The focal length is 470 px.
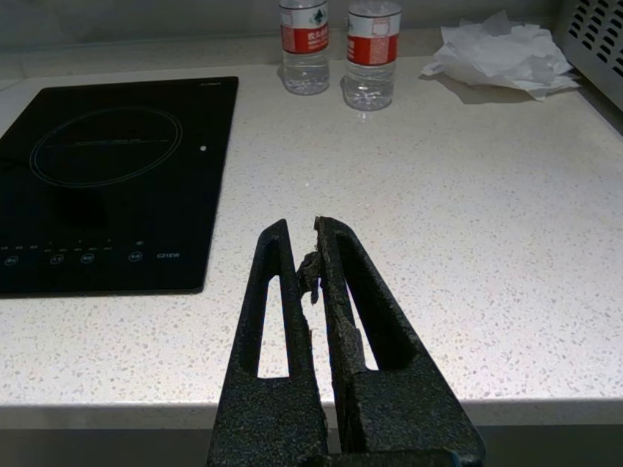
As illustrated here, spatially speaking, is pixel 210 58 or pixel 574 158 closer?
pixel 574 158

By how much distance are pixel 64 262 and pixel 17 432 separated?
14.9 centimetres

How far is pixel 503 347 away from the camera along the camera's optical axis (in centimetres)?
36.0

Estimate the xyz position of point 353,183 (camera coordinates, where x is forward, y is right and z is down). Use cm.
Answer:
(50.9, 4.3, -5.3)

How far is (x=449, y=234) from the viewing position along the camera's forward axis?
45.0 centimetres

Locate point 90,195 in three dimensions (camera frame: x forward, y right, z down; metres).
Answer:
(0.496, -0.239, -0.041)

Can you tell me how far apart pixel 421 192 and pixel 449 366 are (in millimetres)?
204

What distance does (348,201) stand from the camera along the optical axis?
488 mm

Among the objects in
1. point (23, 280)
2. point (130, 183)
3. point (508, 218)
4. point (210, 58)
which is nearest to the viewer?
point (23, 280)

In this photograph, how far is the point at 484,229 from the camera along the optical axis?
0.454m

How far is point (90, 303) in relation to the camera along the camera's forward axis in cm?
39.0

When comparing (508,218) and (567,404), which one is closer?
(567,404)

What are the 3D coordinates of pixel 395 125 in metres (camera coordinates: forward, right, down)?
(0.599, 0.102, -0.133)

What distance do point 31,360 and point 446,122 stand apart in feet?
1.697

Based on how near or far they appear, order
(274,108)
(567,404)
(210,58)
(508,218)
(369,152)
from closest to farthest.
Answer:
1. (567,404)
2. (508,218)
3. (369,152)
4. (274,108)
5. (210,58)

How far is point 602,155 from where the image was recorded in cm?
54.0

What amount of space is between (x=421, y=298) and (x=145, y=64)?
58.2 cm

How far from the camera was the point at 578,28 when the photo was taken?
2.104ft

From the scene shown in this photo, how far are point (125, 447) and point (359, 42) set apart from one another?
0.499 meters

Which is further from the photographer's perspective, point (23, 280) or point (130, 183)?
point (130, 183)

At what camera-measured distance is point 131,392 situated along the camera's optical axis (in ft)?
1.085

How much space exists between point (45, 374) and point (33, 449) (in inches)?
3.99

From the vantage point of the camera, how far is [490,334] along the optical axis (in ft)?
1.210
